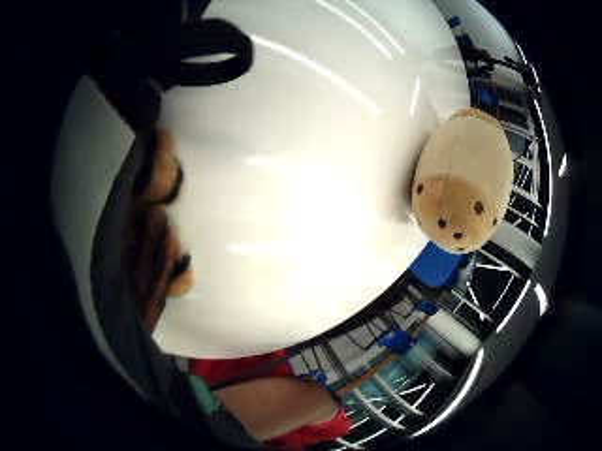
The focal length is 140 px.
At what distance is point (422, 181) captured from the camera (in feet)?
0.274

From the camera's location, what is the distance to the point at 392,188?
0.085 m
